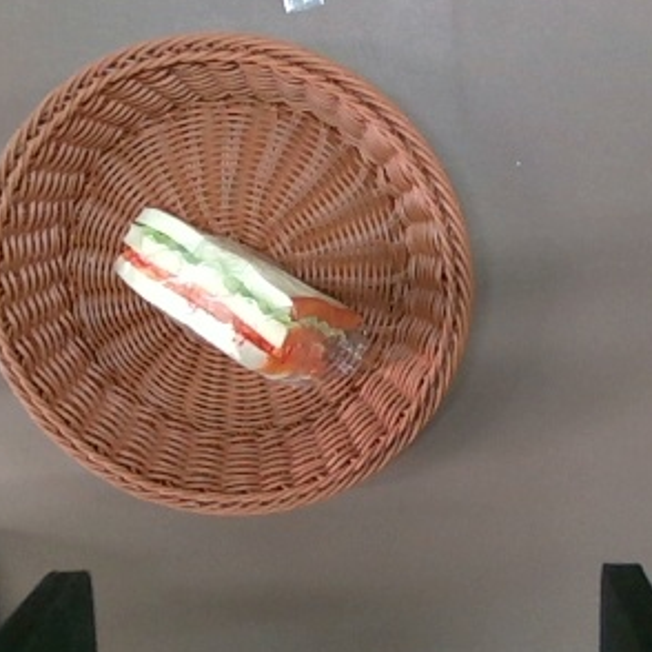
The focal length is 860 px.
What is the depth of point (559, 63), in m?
0.542
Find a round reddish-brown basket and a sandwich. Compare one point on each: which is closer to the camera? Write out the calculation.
Round reddish-brown basket: at (89, 429), depth ≈ 54.0 cm
Sandwich: at (240, 293), depth ≈ 46.2 cm
Compare the depths: 46.2 < 54.0
Closer to the camera: sandwich
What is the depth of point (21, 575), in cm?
60.7
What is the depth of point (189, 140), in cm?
53.6
